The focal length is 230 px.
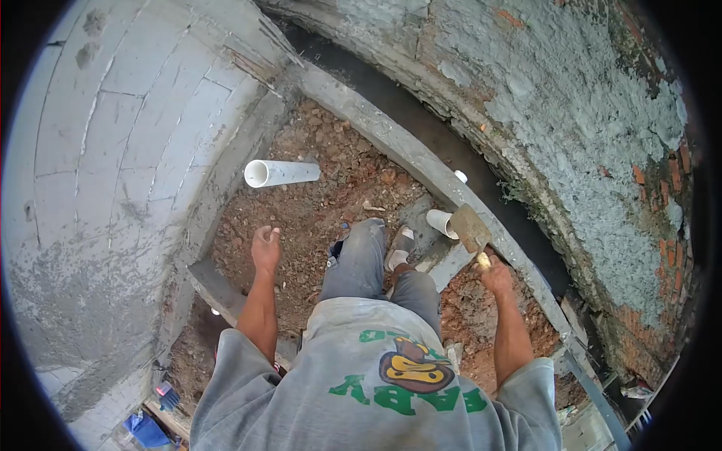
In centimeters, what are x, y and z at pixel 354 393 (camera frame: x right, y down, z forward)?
(-0.1, 17.9, 19.0)

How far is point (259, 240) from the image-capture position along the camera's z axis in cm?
51.4

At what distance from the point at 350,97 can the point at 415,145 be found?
0.365 meters

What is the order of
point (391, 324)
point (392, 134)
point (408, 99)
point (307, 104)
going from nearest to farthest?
1. point (391, 324)
2. point (392, 134)
3. point (307, 104)
4. point (408, 99)

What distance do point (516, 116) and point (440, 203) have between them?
591 mm

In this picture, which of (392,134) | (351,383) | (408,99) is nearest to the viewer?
(351,383)

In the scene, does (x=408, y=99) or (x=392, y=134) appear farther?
(x=408, y=99)

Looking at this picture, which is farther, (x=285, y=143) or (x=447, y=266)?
(x=285, y=143)

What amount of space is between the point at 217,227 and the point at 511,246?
165.8 centimetres

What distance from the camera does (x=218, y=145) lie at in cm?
97.6

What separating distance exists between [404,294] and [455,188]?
0.549 metres

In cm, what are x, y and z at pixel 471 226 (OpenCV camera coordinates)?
(34.6, 2.0, 62.5)

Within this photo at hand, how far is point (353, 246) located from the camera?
59.8 cm

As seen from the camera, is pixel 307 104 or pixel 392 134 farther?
pixel 307 104

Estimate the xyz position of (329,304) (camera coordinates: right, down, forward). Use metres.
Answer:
(-0.056, 0.187, 0.488)

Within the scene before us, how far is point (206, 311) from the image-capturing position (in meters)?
1.809

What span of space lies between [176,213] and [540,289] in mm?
2083

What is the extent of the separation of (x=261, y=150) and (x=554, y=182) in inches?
62.83

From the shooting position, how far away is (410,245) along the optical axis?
118.0 cm

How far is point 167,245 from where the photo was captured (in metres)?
1.091

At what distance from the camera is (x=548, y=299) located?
0.941 metres

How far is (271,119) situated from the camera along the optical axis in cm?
100.3

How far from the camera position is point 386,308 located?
499 millimetres
